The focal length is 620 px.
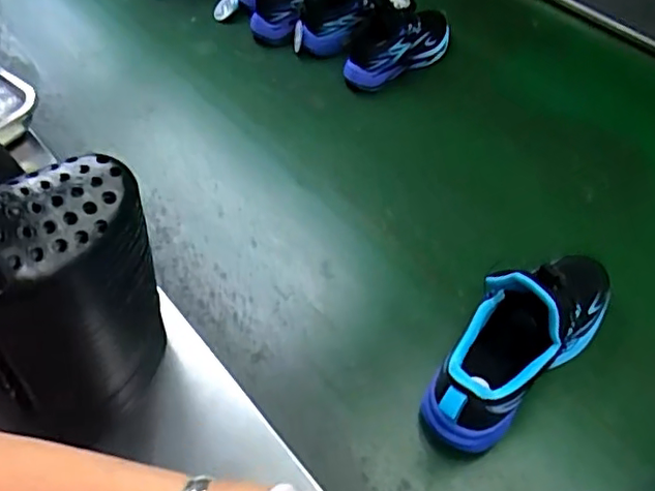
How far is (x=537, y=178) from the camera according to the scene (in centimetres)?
82.0

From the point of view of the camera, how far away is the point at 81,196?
1.536 feet

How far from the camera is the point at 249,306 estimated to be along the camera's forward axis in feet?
2.305

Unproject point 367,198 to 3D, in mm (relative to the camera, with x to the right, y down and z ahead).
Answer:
(51, -58, 781)

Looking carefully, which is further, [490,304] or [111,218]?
[490,304]

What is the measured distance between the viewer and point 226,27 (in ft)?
3.372

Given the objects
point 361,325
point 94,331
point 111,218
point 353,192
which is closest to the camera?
point 111,218

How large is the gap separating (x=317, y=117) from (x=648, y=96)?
436 mm

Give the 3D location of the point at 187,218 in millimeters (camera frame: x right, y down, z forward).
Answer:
(-176, -34, 787)

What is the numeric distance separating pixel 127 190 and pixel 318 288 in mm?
277

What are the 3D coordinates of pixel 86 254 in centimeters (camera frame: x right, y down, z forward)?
(-17.8, 0.7, 46.2)

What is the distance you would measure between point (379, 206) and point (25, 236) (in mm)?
440

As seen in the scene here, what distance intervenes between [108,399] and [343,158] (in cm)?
41.8

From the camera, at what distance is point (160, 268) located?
0.745m

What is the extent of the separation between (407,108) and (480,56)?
17.9 centimetres

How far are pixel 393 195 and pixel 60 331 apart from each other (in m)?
0.439

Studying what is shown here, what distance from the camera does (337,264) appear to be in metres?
0.728

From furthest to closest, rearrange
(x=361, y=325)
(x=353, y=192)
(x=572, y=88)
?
(x=572, y=88) → (x=353, y=192) → (x=361, y=325)

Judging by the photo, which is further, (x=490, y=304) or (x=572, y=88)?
(x=572, y=88)

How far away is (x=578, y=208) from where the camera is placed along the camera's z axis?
2.543 feet

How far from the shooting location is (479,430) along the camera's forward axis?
561 mm

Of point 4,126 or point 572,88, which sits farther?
point 572,88

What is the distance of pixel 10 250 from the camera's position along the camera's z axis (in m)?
0.427
